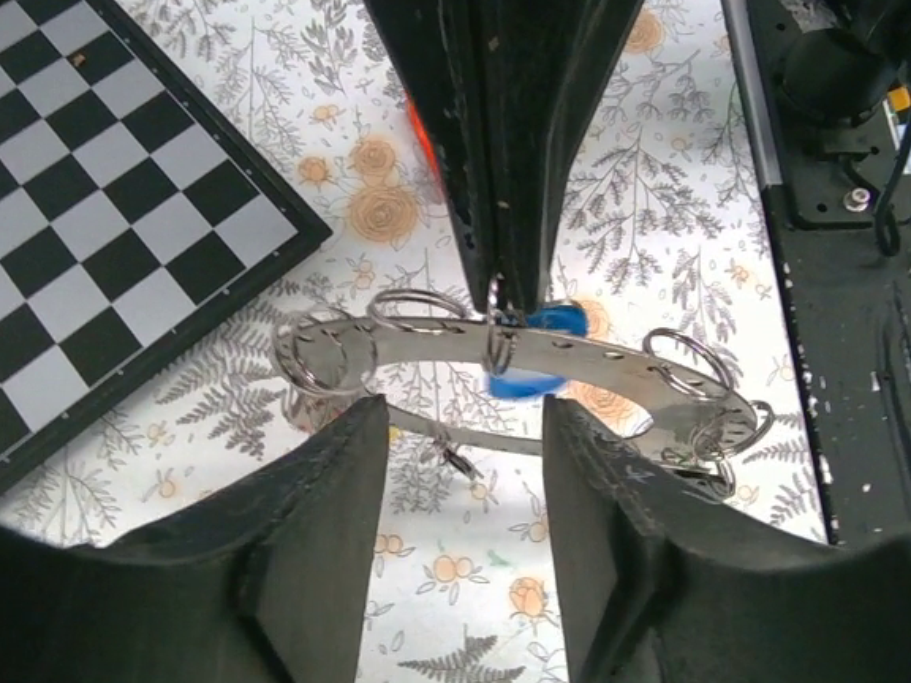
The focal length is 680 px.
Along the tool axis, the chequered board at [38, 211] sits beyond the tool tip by 23.4 cm.
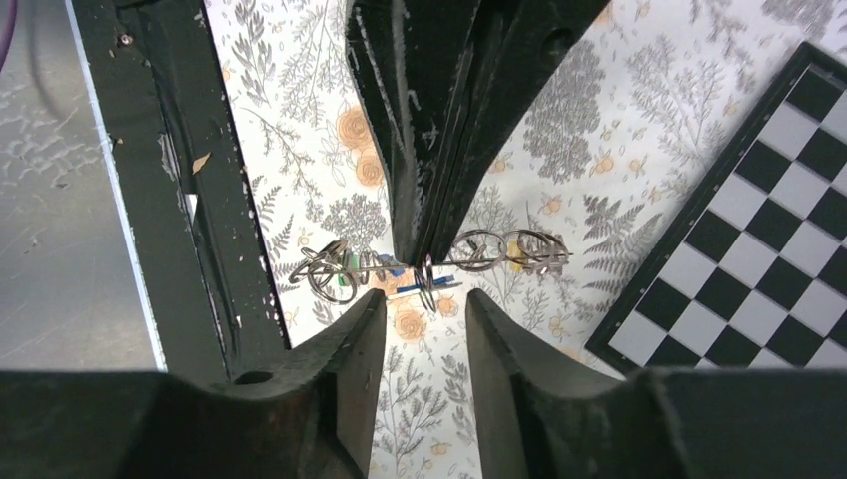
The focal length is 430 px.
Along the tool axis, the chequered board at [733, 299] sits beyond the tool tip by 11.5 cm.
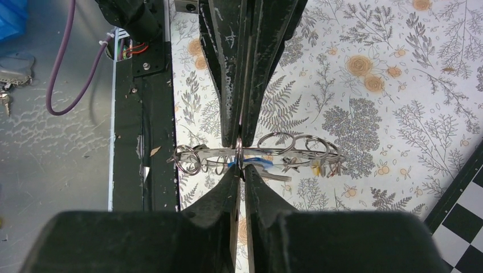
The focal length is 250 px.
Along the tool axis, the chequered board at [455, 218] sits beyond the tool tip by 4.0 cm.
